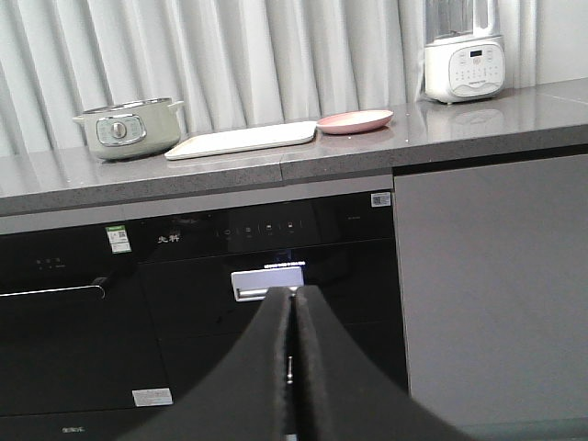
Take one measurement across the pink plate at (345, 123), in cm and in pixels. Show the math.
Real size ≈ 17.8 cm
Endpoints: (318, 127), (391, 117)
Size in pixels = √((391 - 318)² + (127 - 117)²) = 74 px
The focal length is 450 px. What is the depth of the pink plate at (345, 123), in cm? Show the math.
Depth = focal length × real size / size in pixels = 450 × 17.8 / 74 = 108.2 cm
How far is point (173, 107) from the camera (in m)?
1.248
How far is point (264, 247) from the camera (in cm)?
101.8
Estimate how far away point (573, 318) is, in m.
1.014
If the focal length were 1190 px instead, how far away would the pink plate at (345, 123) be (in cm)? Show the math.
Depth = focal length × real size / size in pixels = 1190 × 17.8 / 74 = 286.2 cm
